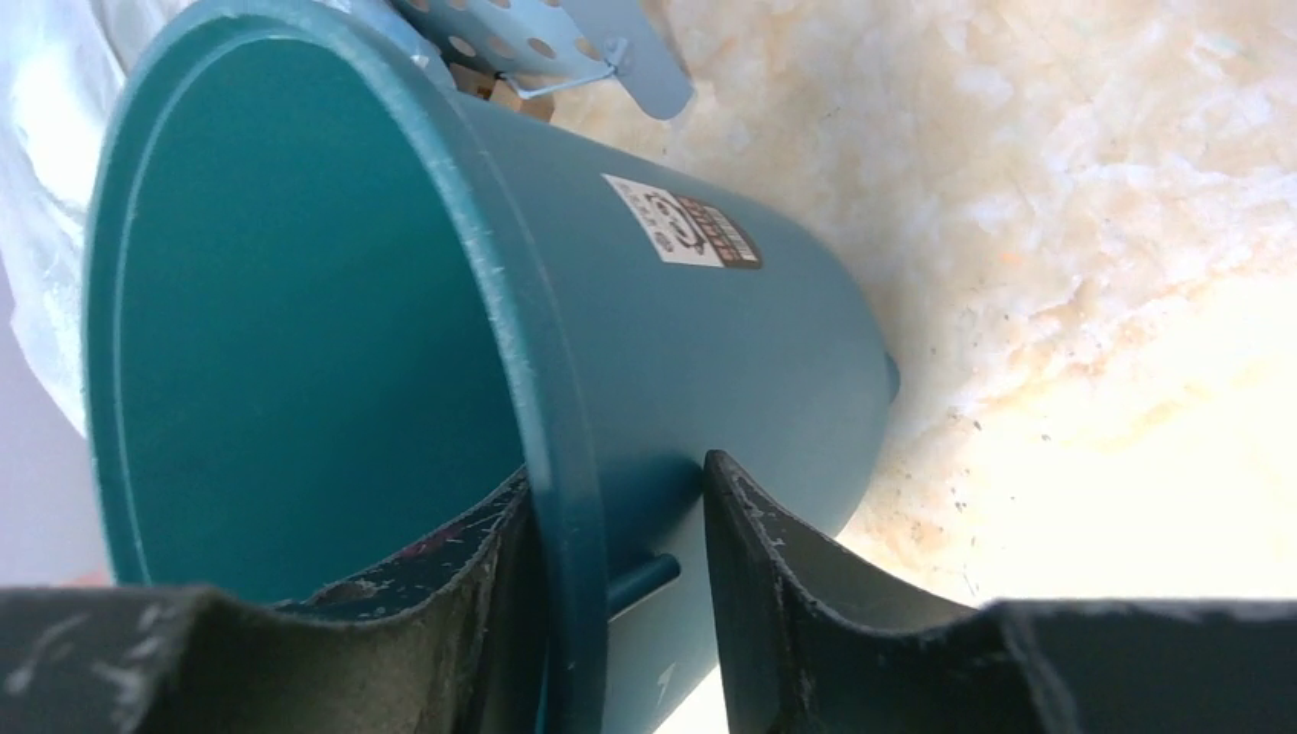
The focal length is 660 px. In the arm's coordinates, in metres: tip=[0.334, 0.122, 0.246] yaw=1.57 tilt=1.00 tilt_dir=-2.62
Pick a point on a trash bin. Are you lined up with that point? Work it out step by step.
Trash bin: at (421, 298)
Where the gripper would land, going straight down: (820, 417)
Error right in the image ~ -0.173 m
Error up in the image ~ 0.045 m
Image right, in the arm's axes = (cos(yaw), sin(yaw)) = (cos(1.57), sin(1.57)) = (0.001, 1.000)
Image up, in the arm's axes = (-sin(yaw), cos(yaw)) = (-1.000, 0.001)
Move = error right * image right + error up * image up = -0.173 * (0.001, 1.000) + 0.045 * (-1.000, 0.001) = (-0.045, -0.173) m
Target = tip + move = (0.334, 0.122) + (-0.045, -0.173) = (0.289, -0.051) m
Length of the move = sqrt((-0.045)**2 + (-0.173)**2) = 0.179 m
Lined up (within 0.02 m)? 0.179 >= 0.02, so no
